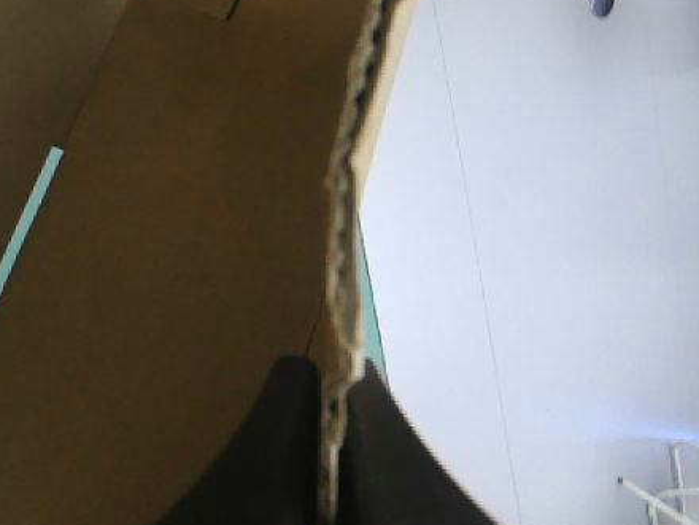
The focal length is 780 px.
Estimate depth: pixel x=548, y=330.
Roughly 94.5 in
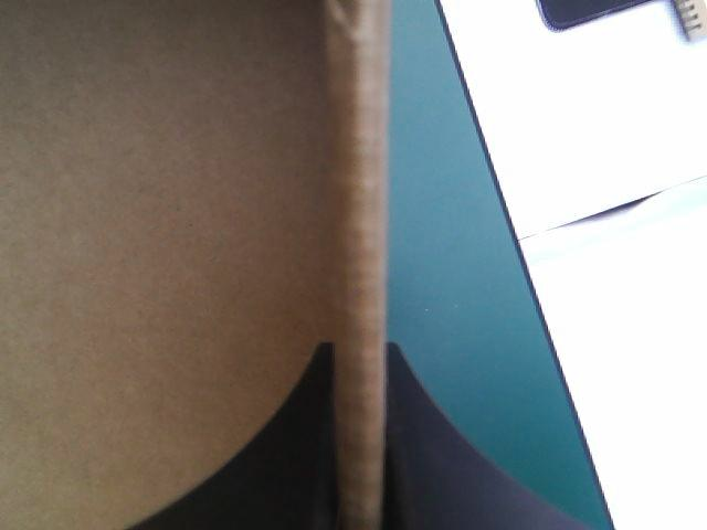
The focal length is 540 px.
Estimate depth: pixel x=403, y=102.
Roughly 9.2 in
